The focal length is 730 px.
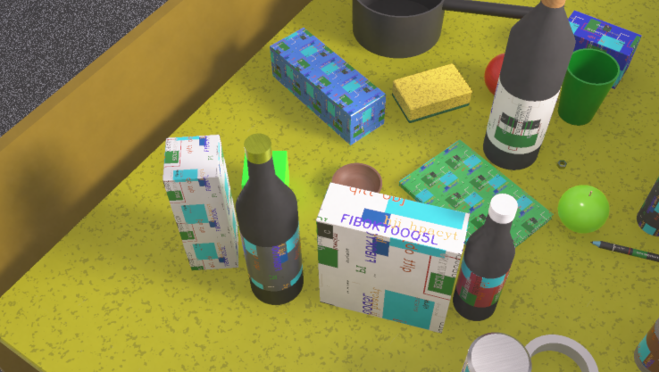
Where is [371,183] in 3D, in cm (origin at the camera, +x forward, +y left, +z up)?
(113.4, -6.5, 0.4)

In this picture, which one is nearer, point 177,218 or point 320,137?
point 177,218

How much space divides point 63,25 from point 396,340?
7.337ft

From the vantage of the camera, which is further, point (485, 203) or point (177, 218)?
point (485, 203)

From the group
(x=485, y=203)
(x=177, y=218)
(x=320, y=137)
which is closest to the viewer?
(x=177, y=218)

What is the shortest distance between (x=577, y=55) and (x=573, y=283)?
0.377 meters

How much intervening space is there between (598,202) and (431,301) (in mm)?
301

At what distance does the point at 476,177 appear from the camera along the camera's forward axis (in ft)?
3.714

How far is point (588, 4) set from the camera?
1.394 m

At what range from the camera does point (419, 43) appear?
129.2 cm

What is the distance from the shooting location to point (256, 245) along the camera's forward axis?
895 millimetres

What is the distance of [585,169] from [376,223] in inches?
18.40

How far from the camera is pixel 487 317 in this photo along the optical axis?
99.3cm

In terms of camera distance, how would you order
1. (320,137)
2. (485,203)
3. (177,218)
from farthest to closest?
(320,137)
(485,203)
(177,218)

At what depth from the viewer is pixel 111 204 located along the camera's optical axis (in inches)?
44.18

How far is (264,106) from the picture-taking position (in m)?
1.244

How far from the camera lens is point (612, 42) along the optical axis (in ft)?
3.989

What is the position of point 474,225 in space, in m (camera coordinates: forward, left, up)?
(1.077, -0.214, -0.058)

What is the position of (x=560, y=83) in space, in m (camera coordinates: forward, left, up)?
(1.021, -0.322, 0.143)

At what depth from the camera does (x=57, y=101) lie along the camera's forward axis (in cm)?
103.8

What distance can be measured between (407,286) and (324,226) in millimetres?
141

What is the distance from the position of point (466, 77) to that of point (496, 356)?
586mm
